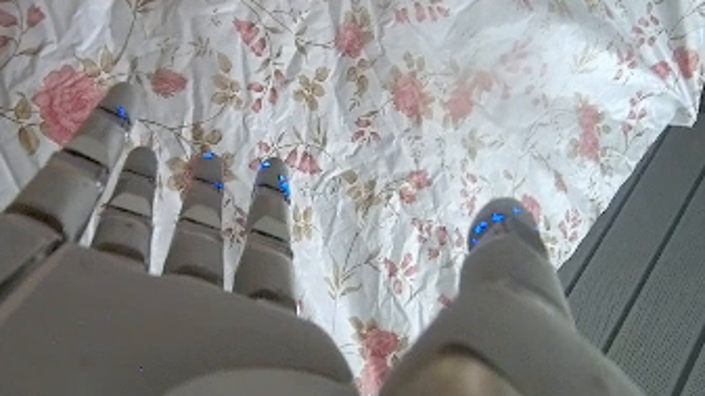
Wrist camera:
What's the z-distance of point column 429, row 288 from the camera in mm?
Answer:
754 millimetres
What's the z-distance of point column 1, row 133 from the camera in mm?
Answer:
440 millimetres
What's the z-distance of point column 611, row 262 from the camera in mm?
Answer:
1933 millimetres
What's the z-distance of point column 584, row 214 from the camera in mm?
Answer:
963 millimetres
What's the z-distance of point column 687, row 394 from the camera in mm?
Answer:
1551 millimetres
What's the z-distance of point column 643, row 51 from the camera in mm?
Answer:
1032 millimetres
